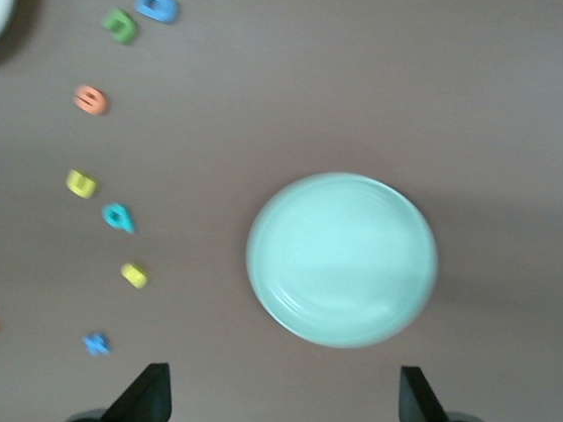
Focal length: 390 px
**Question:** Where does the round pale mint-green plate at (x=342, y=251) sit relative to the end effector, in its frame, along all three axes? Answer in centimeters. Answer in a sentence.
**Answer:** You'd move 4.5 cm right, 0.6 cm up and 27.7 cm forward.

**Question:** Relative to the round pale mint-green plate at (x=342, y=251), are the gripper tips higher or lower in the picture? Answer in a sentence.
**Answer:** In the picture, the gripper tips appear lower than the round pale mint-green plate at (x=342, y=251).

